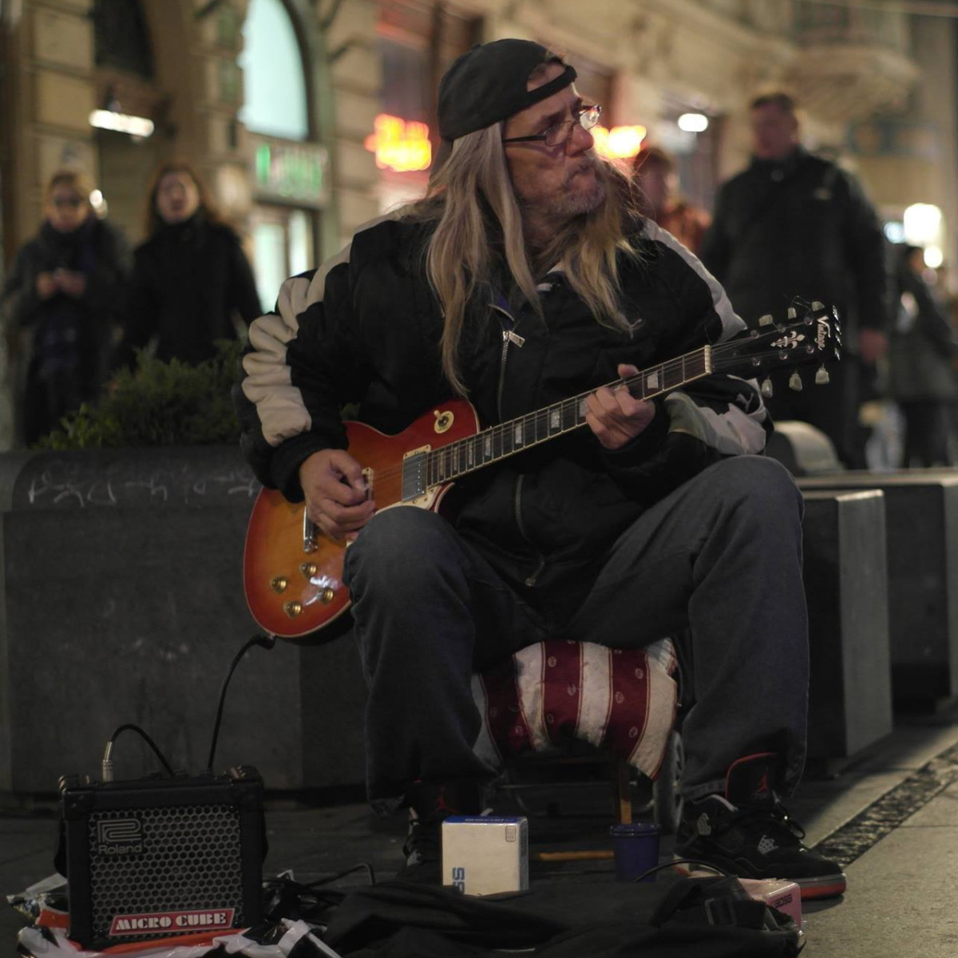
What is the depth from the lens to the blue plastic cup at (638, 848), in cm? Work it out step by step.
Edges: (635, 822), (635, 881)
True size across the line of sight ≈ 10.4 cm
Size in pixels = 881 - 822 = 59 px
Focal length ≈ 2220 px
Distance = focal length * true size / size in pixels = 2220 * 10.4 / 59 = 391.3 cm
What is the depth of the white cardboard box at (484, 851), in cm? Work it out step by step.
Edges: (440, 856), (528, 856)
True size across the line of sight ≈ 14.7 cm
Size in pixels = 528 - 440 = 88 px
Distance = focal length * true size / size in pixels = 2220 * 14.7 / 88 = 370.8 cm
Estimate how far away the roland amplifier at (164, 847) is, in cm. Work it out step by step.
Edges: (65, 855), (266, 855)
True size across the line of sight ≈ 31.4 cm
Size in pixels = 266 - 65 = 201 px
Distance = focal length * true size / size in pixels = 2220 * 31.4 / 201 = 346.8 cm
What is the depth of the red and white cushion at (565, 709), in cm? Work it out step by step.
Edges: (479, 707), (678, 707)
True size across the line of sight ≈ 35.8 cm
Size in pixels = 678 - 479 = 199 px
Distance = focal length * true size / size in pixels = 2220 * 35.8 / 199 = 399.4 cm
